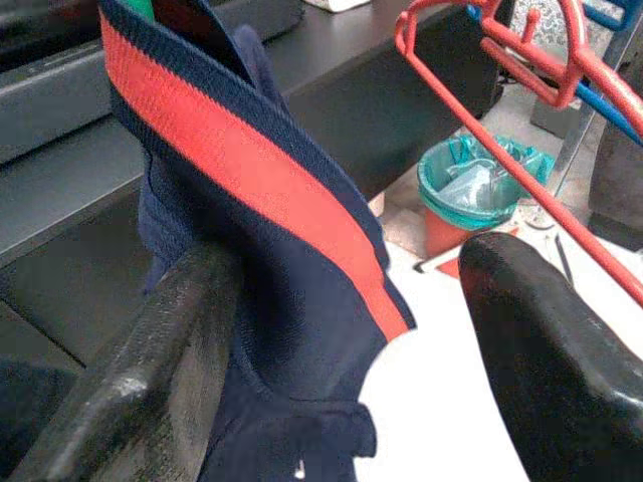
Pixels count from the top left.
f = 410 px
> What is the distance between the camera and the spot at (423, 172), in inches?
34.8 inches
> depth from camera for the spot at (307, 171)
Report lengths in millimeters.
90 millimeters
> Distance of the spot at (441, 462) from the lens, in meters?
0.756 meters
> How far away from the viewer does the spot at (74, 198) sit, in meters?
0.464 meters
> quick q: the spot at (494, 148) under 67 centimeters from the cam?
Yep
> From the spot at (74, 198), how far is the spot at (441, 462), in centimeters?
74.1 centimeters
